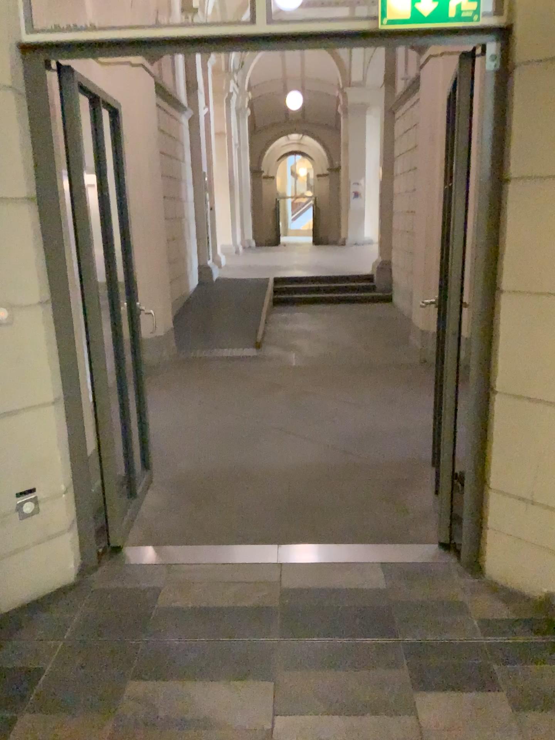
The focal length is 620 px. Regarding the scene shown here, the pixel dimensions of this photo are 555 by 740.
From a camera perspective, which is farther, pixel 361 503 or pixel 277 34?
pixel 361 503

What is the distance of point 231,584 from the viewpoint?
263 cm

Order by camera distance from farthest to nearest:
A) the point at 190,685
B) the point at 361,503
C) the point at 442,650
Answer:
the point at 361,503
the point at 442,650
the point at 190,685

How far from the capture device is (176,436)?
4.39 m

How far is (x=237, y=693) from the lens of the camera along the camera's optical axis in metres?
2.03

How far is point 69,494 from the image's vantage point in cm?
262

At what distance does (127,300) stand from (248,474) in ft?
4.26

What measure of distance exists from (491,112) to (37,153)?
173 centimetres

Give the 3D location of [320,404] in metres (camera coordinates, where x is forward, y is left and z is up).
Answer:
(4.91, -0.36, -0.34)

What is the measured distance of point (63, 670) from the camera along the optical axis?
2148 millimetres

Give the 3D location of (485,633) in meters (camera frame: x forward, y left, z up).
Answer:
(2.29, -0.78, -1.01)

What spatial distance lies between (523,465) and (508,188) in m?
1.05

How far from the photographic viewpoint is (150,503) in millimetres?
3412

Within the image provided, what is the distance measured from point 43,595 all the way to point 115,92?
12.7 feet

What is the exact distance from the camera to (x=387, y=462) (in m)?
3.84

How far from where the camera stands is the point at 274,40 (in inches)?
90.7

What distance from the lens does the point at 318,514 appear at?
10.5 ft

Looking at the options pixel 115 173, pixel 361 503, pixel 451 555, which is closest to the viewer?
pixel 451 555

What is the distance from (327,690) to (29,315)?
1.74m

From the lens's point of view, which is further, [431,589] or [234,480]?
[234,480]

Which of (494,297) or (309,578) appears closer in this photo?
(494,297)

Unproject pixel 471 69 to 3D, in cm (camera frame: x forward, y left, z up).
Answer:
(233, -74, 111)

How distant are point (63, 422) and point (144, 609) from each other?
836 millimetres
